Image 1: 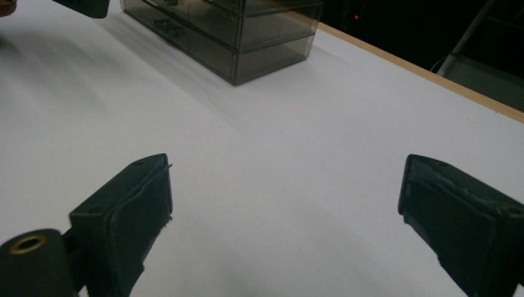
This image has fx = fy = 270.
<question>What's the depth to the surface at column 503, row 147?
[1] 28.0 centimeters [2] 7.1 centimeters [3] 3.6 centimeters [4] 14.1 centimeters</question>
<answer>1</answer>
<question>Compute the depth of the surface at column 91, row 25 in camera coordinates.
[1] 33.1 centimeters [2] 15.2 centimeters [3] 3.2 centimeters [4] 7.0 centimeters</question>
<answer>1</answer>
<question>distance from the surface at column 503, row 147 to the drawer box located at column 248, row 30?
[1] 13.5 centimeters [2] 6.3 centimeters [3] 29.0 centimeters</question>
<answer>3</answer>
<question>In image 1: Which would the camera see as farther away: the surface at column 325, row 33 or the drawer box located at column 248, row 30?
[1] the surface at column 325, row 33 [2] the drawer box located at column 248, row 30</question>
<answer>1</answer>
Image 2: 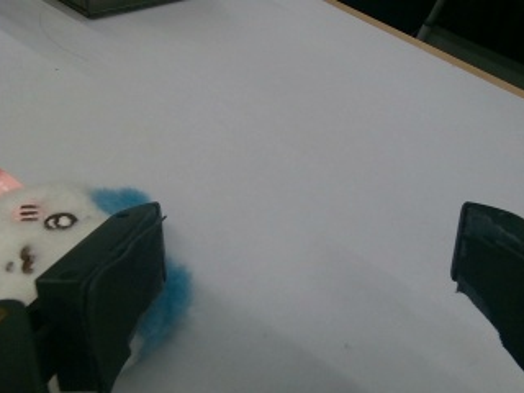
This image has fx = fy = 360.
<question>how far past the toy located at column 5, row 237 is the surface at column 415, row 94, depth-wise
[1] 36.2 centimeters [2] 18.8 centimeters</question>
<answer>2</answer>
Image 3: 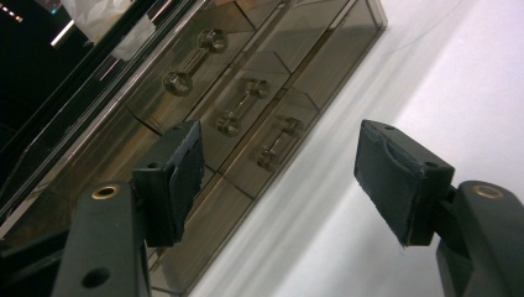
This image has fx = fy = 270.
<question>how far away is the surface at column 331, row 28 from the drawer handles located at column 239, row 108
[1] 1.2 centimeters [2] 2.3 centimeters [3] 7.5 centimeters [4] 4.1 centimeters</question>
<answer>3</answer>
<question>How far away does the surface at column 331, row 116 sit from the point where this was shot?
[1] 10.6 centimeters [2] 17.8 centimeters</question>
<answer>2</answer>
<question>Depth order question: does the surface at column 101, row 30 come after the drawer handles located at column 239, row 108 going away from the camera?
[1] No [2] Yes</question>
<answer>2</answer>
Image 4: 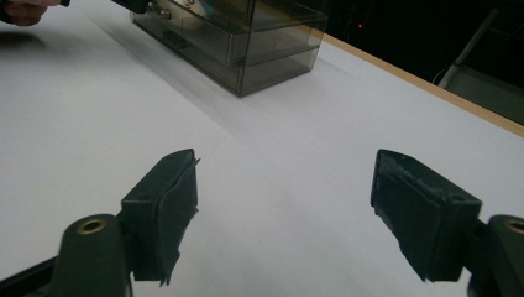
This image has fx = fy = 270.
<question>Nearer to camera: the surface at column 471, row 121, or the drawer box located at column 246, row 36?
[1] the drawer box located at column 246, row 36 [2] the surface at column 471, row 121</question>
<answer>1</answer>
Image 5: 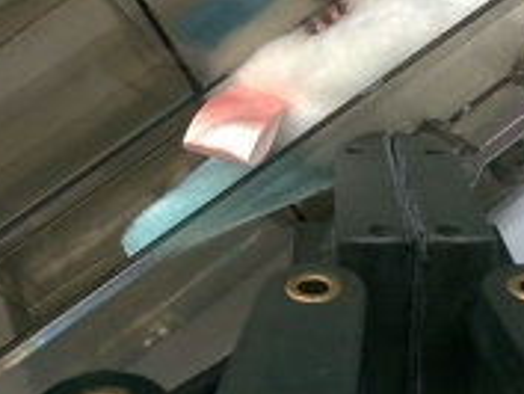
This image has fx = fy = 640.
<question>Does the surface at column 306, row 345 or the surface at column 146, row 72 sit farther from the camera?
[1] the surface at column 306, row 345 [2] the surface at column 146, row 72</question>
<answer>2</answer>
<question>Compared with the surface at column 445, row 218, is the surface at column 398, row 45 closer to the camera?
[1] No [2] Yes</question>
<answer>1</answer>
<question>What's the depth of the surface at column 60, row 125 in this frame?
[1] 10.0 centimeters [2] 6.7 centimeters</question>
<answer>1</answer>
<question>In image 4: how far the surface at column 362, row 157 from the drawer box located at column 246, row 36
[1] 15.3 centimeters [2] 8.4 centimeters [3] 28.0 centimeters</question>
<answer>1</answer>
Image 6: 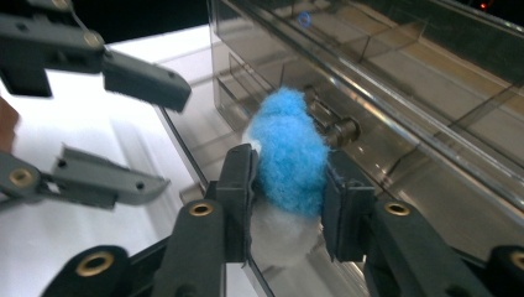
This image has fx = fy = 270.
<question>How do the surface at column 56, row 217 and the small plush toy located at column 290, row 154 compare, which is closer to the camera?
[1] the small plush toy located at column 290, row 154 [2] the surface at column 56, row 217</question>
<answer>1</answer>
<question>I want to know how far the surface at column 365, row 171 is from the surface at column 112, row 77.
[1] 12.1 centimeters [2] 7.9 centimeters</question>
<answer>1</answer>
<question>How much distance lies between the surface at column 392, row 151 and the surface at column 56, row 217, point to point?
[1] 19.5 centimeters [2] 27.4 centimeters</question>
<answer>1</answer>
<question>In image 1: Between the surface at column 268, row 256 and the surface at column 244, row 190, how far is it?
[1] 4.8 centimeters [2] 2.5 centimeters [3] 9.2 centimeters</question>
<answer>1</answer>
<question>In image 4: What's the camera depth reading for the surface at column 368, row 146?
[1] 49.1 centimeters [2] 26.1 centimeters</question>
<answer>2</answer>
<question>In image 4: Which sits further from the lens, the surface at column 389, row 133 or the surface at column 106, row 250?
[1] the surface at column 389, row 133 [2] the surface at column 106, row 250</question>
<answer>1</answer>
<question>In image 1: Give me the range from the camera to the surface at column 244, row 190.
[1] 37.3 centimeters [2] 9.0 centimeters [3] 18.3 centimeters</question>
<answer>3</answer>
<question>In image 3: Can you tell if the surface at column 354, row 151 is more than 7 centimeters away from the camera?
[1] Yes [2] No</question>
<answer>1</answer>
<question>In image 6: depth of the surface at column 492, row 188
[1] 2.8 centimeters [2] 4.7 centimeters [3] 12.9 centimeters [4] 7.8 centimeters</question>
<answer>4</answer>
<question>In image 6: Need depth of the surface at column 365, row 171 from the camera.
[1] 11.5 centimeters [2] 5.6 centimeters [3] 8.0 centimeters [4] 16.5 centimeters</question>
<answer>1</answer>
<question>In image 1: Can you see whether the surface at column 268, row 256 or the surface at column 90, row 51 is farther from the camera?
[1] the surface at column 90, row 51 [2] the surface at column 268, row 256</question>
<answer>1</answer>
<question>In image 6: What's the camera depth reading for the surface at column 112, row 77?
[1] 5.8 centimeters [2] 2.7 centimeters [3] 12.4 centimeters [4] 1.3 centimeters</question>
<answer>3</answer>
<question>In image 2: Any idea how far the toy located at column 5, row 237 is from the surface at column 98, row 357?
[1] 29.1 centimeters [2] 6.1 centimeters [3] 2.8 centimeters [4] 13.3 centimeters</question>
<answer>2</answer>
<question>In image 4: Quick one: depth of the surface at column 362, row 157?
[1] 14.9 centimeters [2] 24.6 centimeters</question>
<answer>2</answer>
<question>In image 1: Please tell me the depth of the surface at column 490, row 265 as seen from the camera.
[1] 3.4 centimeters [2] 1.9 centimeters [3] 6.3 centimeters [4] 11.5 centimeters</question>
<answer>3</answer>
